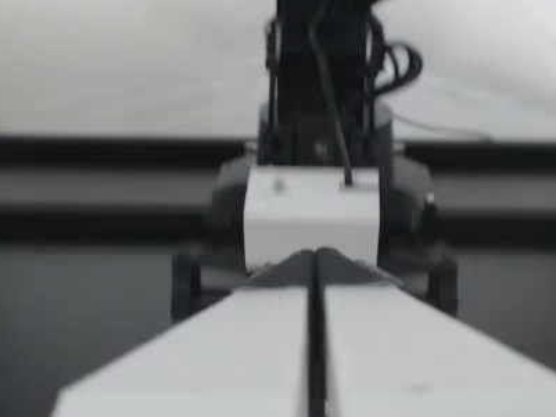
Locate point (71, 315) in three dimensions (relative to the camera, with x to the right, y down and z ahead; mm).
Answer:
(-152, 79, 659)

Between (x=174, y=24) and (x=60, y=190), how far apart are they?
0.214m

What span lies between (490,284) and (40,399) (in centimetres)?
34.0

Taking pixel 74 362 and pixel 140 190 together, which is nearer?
pixel 74 362

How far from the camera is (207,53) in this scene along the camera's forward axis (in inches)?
37.06

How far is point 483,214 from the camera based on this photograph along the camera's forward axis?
0.746 m

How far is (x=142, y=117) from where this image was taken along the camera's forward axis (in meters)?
0.974

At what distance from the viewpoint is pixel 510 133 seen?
947mm

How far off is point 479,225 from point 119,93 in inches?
16.79

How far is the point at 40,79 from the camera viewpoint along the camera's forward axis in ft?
3.129

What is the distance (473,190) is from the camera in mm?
831

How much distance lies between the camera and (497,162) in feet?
2.890

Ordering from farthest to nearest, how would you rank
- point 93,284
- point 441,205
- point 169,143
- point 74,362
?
1. point 169,143
2. point 441,205
3. point 93,284
4. point 74,362

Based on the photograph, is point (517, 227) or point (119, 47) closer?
point (517, 227)

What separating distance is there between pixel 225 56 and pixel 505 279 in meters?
0.409

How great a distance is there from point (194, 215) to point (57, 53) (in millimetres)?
292

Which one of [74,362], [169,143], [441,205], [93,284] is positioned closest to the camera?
[74,362]

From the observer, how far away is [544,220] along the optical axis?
2.422ft

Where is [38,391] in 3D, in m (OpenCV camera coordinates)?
(-0.156, 0.119, 0.582)

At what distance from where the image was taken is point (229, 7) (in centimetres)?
91.9

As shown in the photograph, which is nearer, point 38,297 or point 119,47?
point 38,297

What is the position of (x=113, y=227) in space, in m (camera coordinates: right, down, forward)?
(-0.141, 0.017, 0.768)

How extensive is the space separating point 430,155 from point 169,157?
26.3cm
